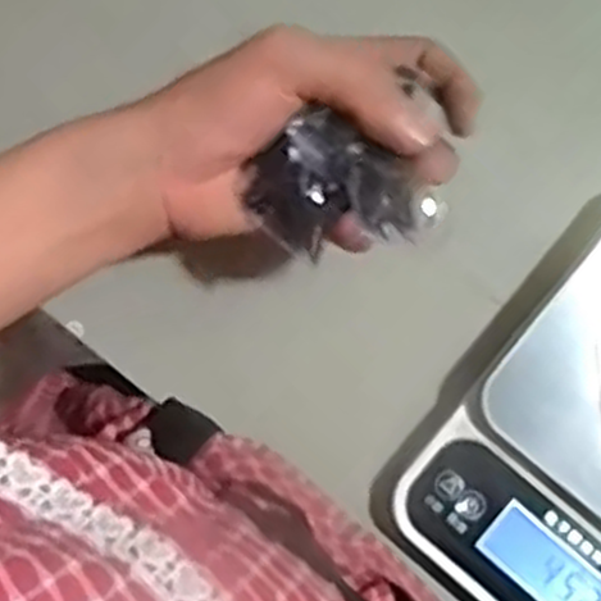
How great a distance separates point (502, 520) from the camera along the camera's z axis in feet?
1.45

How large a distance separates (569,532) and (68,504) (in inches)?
9.95

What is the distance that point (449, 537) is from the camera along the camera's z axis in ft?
1.45

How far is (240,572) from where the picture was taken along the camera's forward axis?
27.5cm

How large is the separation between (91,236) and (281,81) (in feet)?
0.31

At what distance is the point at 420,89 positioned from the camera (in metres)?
0.39

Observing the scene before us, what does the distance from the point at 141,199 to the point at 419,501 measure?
0.18 m

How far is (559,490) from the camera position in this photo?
43.5 centimetres

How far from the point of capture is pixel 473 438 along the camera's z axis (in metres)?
0.45

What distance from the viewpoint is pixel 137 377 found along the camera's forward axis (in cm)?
48.7

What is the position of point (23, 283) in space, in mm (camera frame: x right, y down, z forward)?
(-106, -7, 386)

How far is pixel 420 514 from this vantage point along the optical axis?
0.44 m

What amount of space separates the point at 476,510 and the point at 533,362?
0.07 metres

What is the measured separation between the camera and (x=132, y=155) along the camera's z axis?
1.206 ft

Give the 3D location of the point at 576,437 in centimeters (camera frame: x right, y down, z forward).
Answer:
(12.0, 5.9, 43.4)

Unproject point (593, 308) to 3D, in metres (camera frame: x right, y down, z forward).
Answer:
(0.129, 0.003, 0.435)
